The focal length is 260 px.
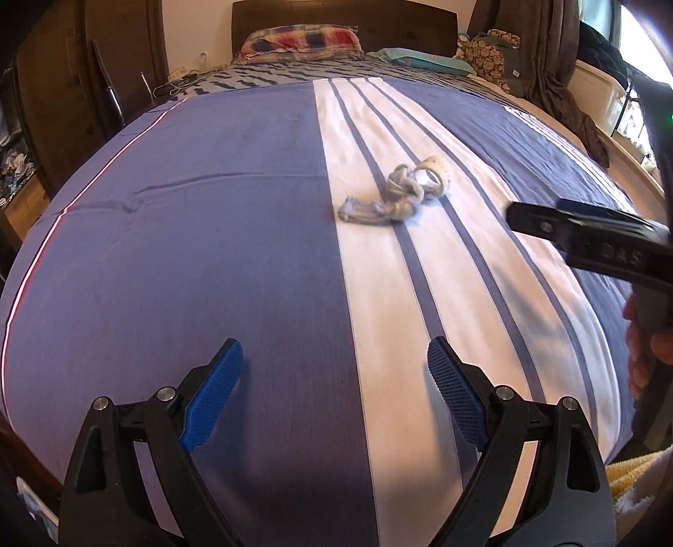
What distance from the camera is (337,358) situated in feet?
0.416

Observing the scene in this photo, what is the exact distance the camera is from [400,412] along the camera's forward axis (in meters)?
0.108

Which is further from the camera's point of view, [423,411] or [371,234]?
[371,234]

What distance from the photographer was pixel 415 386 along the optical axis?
11.7 centimetres

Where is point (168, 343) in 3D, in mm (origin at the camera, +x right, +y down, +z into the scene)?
(-101, 43, 126)

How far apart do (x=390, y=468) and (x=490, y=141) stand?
446 millimetres

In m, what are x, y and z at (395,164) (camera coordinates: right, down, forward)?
(0.061, -0.113, 0.253)

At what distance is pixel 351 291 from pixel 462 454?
11.1cm

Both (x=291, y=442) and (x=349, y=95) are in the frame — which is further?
(x=349, y=95)

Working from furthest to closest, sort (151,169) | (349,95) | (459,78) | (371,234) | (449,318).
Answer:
(459,78), (349,95), (151,169), (371,234), (449,318)

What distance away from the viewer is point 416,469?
0.090 m

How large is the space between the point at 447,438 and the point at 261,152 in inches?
12.27

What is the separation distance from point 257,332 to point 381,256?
9.2 centimetres

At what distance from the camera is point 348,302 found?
0.148 meters

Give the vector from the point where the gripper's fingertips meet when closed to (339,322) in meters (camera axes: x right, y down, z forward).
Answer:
(0.001, -0.007, 0.010)

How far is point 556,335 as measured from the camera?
0.411 feet

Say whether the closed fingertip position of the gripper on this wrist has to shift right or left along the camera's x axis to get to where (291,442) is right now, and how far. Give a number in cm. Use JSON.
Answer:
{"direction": "left", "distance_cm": 2.1}

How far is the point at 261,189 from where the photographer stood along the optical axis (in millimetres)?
218

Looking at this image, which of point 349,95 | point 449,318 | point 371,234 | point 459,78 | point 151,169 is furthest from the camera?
point 459,78

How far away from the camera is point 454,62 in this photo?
3.281 feet

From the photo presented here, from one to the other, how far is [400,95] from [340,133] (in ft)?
0.976

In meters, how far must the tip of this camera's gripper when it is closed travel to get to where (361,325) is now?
0.017

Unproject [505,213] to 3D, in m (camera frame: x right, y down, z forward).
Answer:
(0.107, -0.037, 0.137)

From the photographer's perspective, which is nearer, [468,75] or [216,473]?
[216,473]

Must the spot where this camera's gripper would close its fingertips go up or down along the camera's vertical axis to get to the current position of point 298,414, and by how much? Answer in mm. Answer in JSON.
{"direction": "down", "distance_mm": 32}

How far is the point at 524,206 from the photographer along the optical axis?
4.73 inches

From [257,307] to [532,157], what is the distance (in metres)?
0.484
